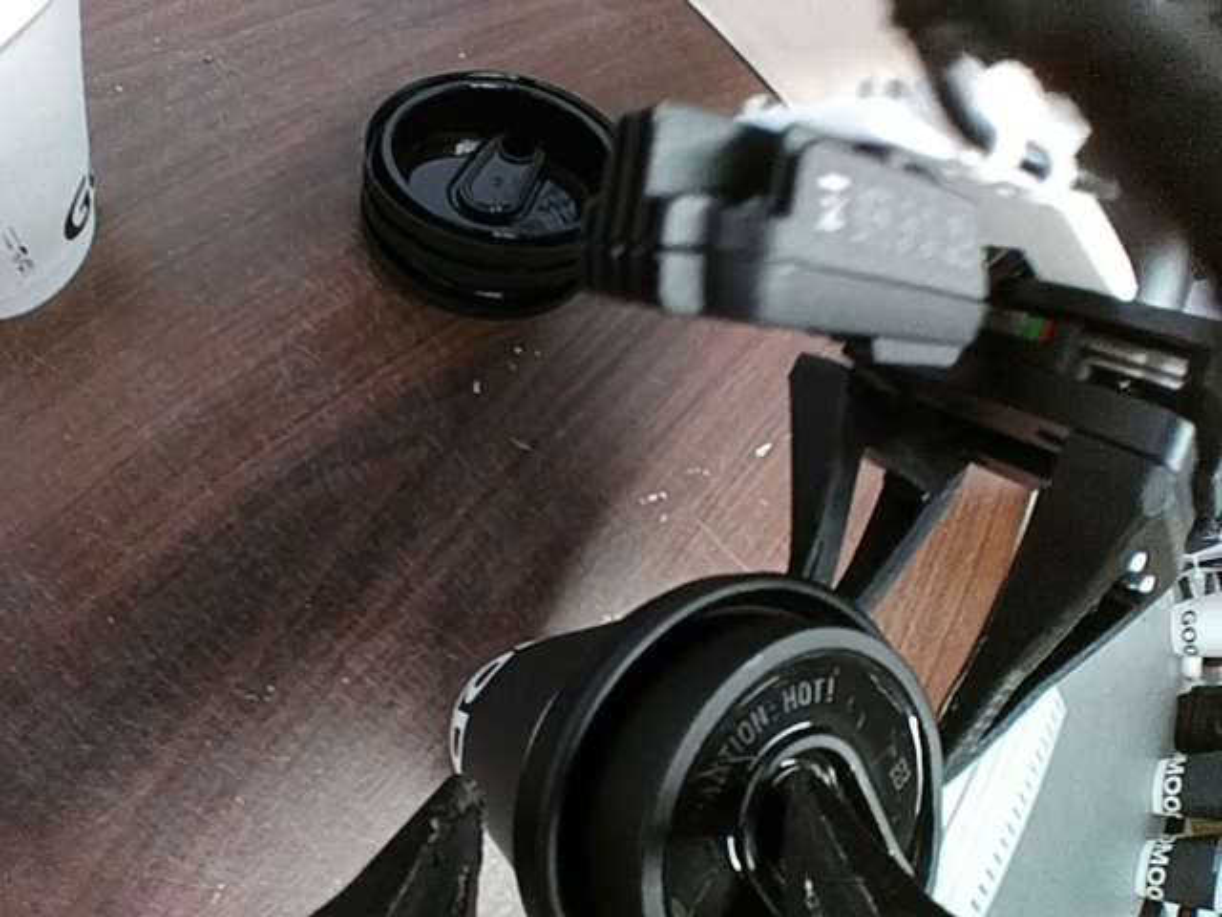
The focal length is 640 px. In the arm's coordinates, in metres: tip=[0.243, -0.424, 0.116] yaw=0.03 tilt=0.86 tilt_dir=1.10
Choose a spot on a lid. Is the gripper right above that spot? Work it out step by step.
Lid: pixel (485, 163)
Going straight down, the gripper lands at: (634, 810)
Offset right in the image ≈ -0.020 m
Offset up in the image ≈ 0.184 m
Image right, in the arm's axes = (cos(yaw), sin(yaw)) = (cos(0.03), sin(0.03)) = (1.000, 0.030)
Image up, in the arm's axes = (-sin(yaw), cos(yaw)) = (-0.030, 1.000)
Move = offset right · image right + offset up · image up = -0.020 · (1.000, 0.030) + 0.184 · (-0.030, 1.000) = (-0.026, 0.183) m
New position = tip + move = (0.243, -0.424) + (-0.026, 0.183) = (0.217, -0.241) m
Distance to move = √((-0.026)² + 0.183²) = 0.185 m
Lined up (within 0.02 m)? 0.185 ≥ 0.02, so no
